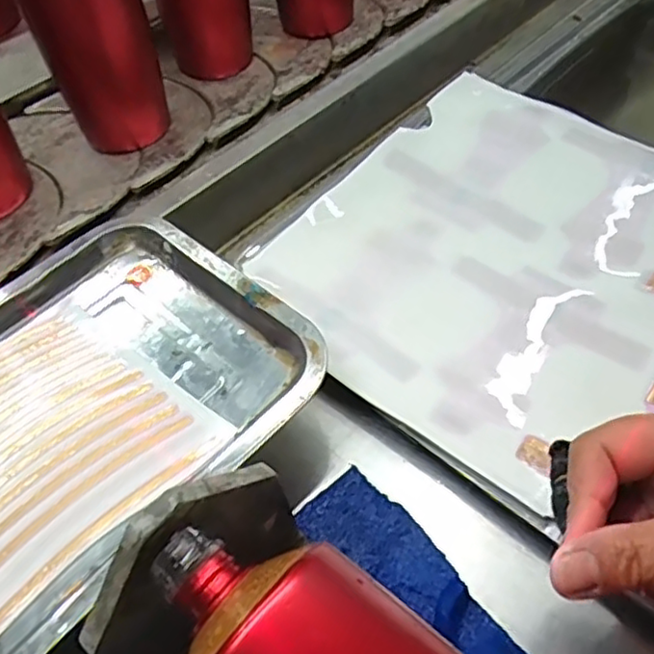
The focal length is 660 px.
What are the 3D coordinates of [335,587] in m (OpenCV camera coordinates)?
(0.003, 0.091, 0.236)

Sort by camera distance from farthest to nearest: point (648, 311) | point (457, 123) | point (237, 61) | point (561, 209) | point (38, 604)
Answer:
1. point (237, 61)
2. point (457, 123)
3. point (561, 209)
4. point (648, 311)
5. point (38, 604)

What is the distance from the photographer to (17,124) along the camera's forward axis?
0.59m

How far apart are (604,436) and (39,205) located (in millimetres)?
454

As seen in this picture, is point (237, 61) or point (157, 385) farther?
point (237, 61)

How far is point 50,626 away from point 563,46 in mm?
679

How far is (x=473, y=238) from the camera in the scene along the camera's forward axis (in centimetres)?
48.0

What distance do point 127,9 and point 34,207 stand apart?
17.0 centimetres

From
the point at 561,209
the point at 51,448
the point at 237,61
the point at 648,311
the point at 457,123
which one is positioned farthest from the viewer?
the point at 237,61

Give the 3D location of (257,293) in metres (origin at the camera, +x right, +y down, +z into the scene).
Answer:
(-0.041, -0.020, 0.396)

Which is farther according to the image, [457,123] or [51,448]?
[457,123]

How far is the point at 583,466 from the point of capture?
9.86 inches

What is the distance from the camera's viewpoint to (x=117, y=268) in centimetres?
44.1

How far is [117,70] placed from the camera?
523 mm

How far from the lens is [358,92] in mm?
580

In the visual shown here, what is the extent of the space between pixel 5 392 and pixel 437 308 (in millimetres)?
269

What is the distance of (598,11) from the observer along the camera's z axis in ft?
2.23

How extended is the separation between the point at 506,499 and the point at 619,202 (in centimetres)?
24.9

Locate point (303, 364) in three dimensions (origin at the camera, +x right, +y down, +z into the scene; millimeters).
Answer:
(-13, 20, 368)

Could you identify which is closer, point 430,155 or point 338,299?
point 338,299

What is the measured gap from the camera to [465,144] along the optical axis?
0.53 meters

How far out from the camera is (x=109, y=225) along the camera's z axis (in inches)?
17.53

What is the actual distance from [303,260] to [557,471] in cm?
25.4
